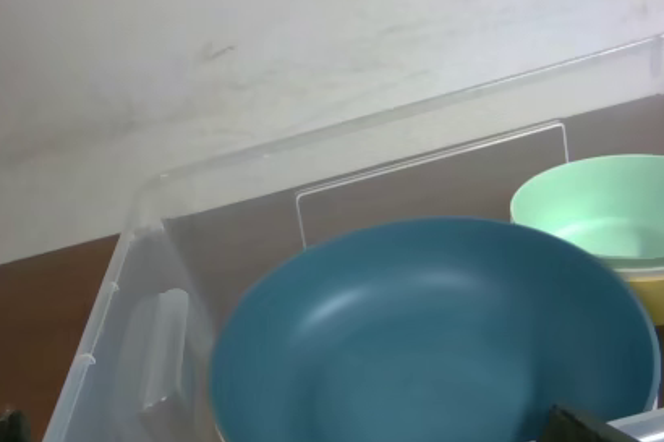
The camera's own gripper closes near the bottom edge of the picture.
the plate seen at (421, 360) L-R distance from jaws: 2.9 in to the right
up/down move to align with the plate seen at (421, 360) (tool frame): 4.5 in down
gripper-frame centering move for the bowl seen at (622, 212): 9.0 in to the right and 2.5 in down
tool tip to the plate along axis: 6.6 in
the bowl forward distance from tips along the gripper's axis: 10.4 in
